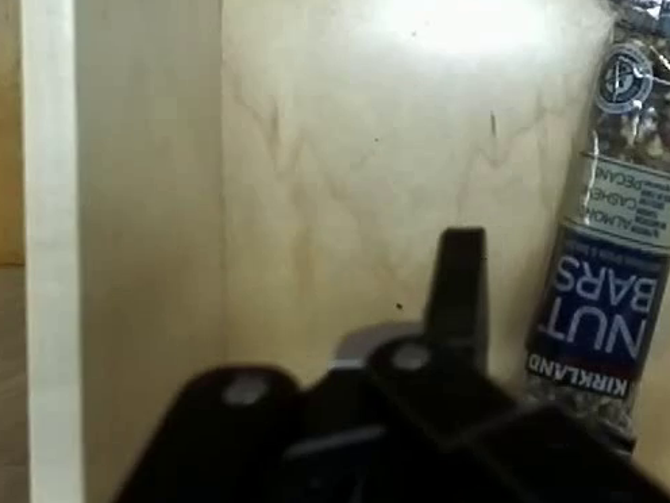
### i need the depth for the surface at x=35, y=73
Approx. 23.9 cm

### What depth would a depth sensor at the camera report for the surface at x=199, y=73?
Approx. 30.7 cm

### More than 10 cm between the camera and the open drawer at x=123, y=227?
Yes

